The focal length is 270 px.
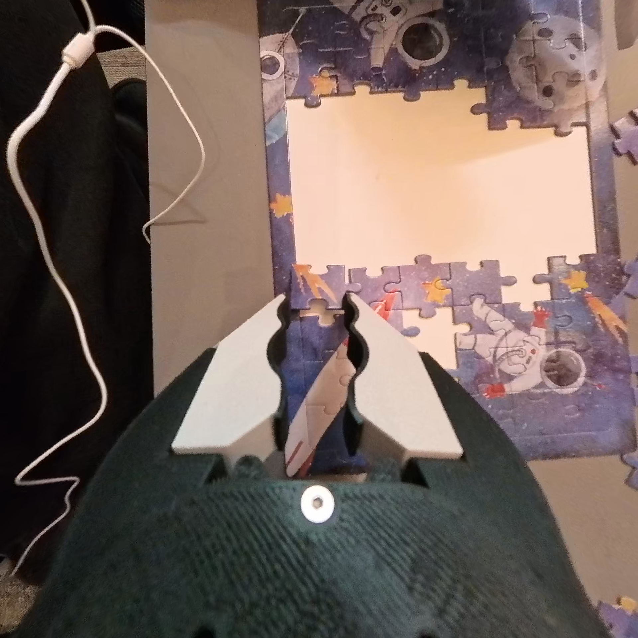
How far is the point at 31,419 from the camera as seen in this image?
0.149 meters

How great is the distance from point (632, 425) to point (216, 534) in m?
0.245

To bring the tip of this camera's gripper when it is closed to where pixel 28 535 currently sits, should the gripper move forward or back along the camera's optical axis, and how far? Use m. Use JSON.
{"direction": "forward", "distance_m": 0.039}

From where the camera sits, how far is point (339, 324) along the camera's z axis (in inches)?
6.44

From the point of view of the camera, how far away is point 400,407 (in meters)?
0.073

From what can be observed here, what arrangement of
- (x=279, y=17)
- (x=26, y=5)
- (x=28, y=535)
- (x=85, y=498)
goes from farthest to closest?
(x=28, y=535) → (x=279, y=17) → (x=26, y=5) → (x=85, y=498)

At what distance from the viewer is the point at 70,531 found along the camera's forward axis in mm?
49

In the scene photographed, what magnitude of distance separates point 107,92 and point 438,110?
200 mm

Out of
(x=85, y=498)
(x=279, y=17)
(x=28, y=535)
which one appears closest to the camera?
(x=85, y=498)

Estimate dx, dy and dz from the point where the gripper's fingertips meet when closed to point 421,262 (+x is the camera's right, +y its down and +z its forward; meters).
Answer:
(0.063, -0.020, 0.013)

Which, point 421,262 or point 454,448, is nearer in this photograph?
point 454,448

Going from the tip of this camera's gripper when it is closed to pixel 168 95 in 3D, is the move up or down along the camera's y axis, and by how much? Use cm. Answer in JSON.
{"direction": "up", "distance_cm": 12.3}

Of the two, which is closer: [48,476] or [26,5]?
[26,5]

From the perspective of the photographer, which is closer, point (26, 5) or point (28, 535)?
point (26, 5)

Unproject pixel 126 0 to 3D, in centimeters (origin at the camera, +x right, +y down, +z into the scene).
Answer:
(-12.6, -20.8, 17.5)

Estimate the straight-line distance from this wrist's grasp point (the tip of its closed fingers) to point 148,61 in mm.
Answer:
178

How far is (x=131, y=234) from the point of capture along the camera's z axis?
0.168 meters

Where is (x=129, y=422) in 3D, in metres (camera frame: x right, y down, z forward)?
(-0.129, 0.071, 0.183)

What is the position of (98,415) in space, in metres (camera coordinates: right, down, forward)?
(-0.123, 0.054, 0.149)

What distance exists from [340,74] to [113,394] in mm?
246

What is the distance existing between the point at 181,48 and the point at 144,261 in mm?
133

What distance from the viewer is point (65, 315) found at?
146mm

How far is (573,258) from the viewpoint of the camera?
0.168 m

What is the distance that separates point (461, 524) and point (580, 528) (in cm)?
20.0

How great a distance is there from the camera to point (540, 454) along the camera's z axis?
0.164 m

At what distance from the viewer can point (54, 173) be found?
0.461ft
